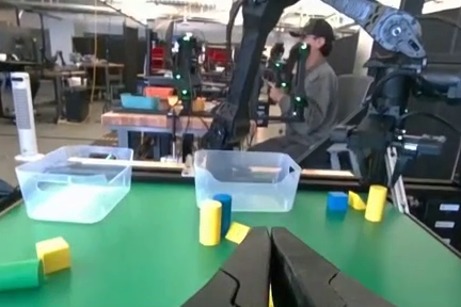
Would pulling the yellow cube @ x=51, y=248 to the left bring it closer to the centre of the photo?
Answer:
No
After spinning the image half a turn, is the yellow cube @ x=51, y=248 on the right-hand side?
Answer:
Yes
